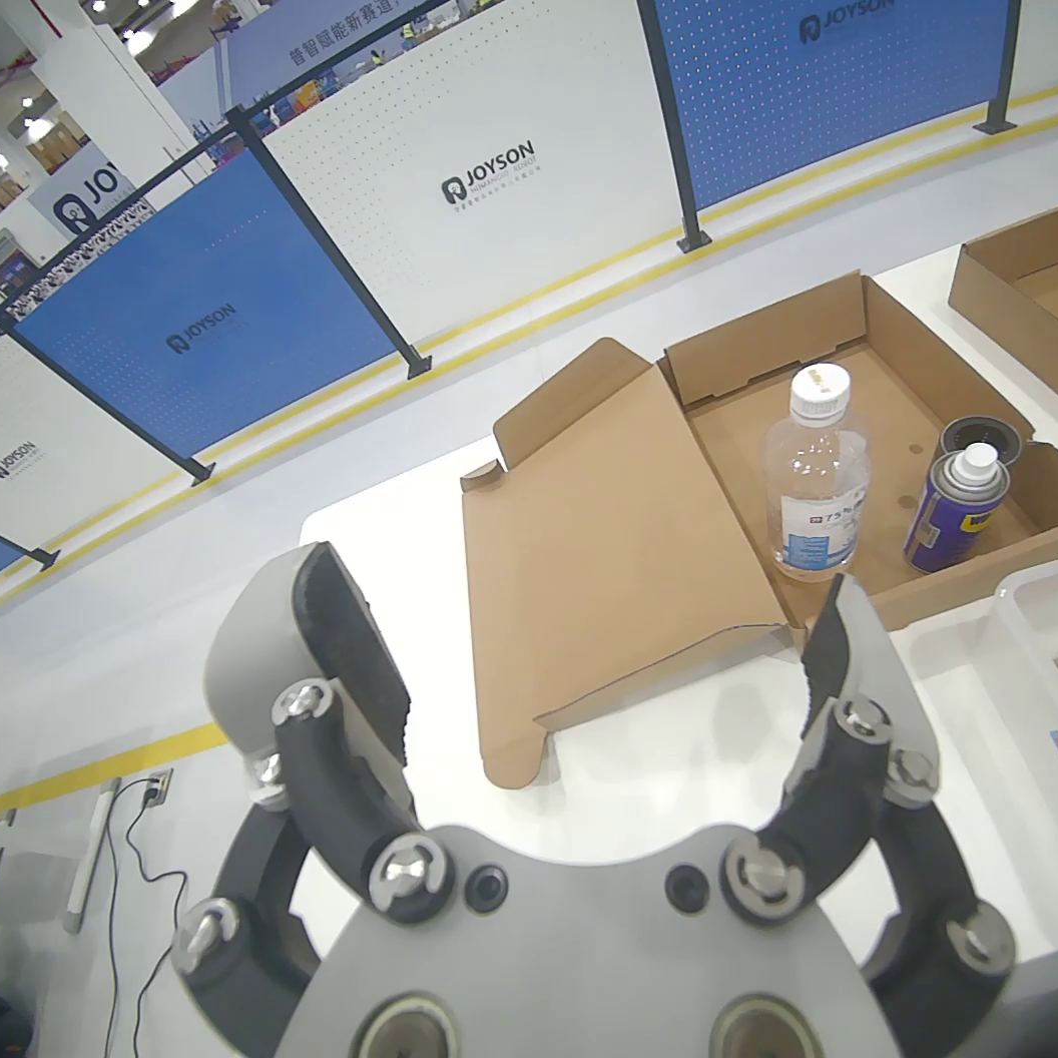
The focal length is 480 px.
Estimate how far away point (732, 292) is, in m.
1.886
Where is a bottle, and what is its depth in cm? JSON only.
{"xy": [817, 450], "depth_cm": 27.8}
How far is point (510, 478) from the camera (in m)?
0.551
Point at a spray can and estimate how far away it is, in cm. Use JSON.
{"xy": [968, 483], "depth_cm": 28.3}
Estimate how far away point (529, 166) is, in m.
1.899
